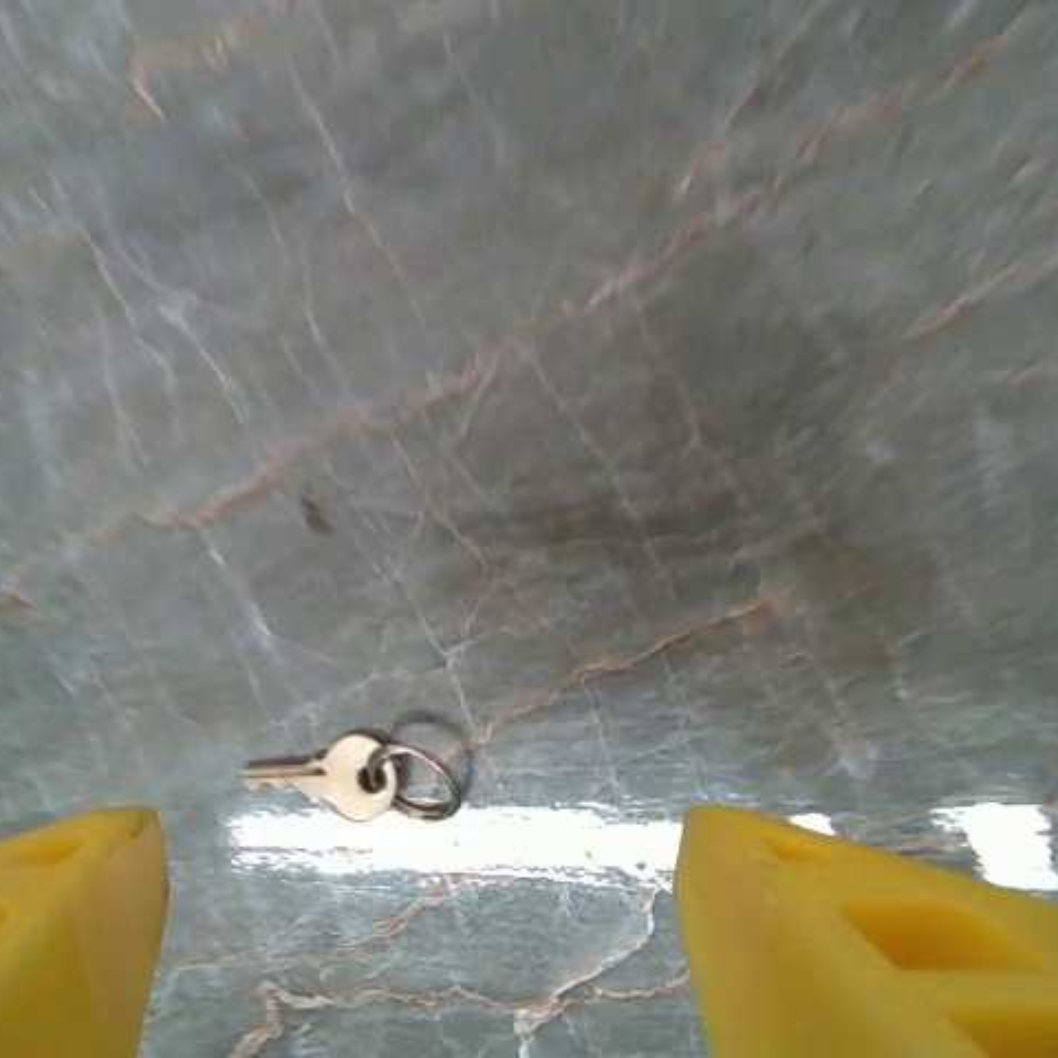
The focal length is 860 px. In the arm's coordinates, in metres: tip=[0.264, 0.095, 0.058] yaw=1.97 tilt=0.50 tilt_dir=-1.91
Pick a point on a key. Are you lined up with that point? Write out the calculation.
Key: at (320, 772)
Spot straight below the gripper: (523, 720)
Gap right in the image ≈ -0.035 m
Gap up in the image ≈ -0.013 m
Image right, in the arm's axes = (cos(yaw), sin(yaw)) = (cos(1.97), sin(1.97)) = (-0.389, 0.921)
Image up, in the arm's axes = (-sin(yaw), cos(yaw)) = (-0.921, -0.389)
Move = gap right × image right + gap up × image up = -0.035 × (-0.389, 0.921) + (-0.013) × (-0.921, -0.389) = (0.026, -0.027) m
New position = tip + move = (0.264, 0.095) + (0.026, -0.027) = (0.290, 0.068) m
Distance to move = √(0.026² + (-0.027)²) = 0.037 m
Lined up (within 0.02 m)? 0.037 ≥ 0.02, so no
